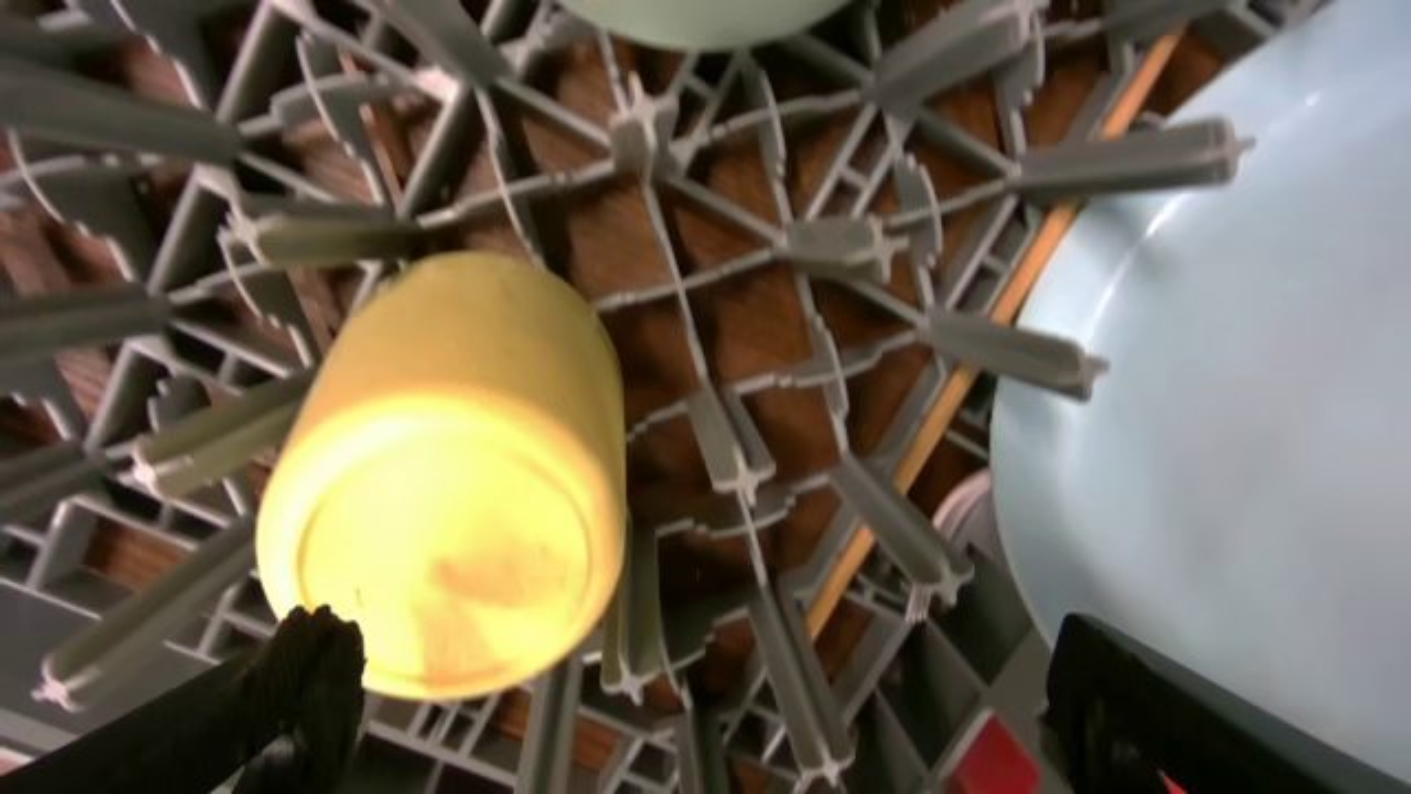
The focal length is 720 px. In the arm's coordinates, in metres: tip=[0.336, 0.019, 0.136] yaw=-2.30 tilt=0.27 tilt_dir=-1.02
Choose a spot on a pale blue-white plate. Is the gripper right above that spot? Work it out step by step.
Pale blue-white plate: pixel (1202, 495)
Where the gripper would land: (669, 416)
Gap right in the image ≈ 0.124 m
Gap up in the image ≈ -0.003 m
Image right, in the arm's axes = (cos(yaw), sin(yaw)) = (cos(-2.30), sin(-2.30)) = (-0.666, -0.746)
Image up, in the arm's axes = (-sin(yaw), cos(yaw)) = (0.746, -0.666)
Move = gap right · image right + gap up · image up = 0.124 · (-0.666, -0.746) + (-0.003) · (0.746, -0.666) = (-0.085, -0.091) m
Goal = tip + move = (0.336, 0.019) + (-0.085, -0.091) = (0.251, -0.072) m
Length of the move = √((-0.085)² + (-0.091)²) = 0.125 m
Lined up (within 0.02 m)? 0.125 ≥ 0.02, so no
